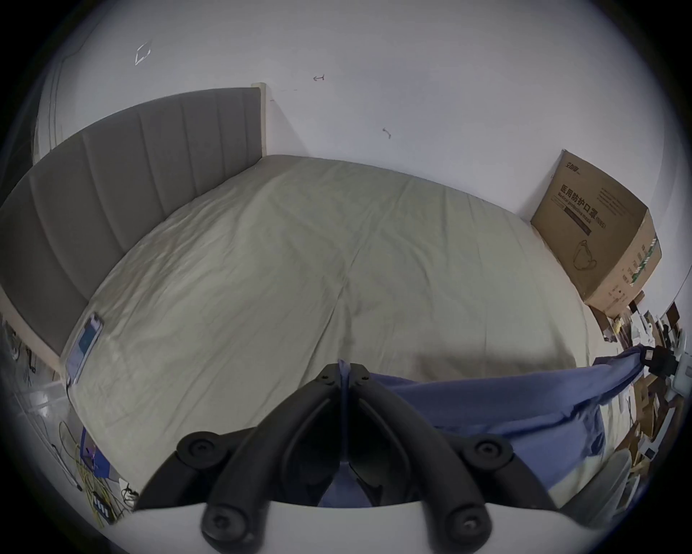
Of the point at (393, 203) and the point at (482, 320), the more distant from the viewpoint is the point at (393, 203).
Seen from the camera, the point at (326, 332) lies at a depth of 27.4 cm.
Measured in 3D, the distance from the point at (408, 378) to the point at (427, 268) is 23.0 cm.
The image puts the point at (427, 268) at a depth of 39.3 cm.
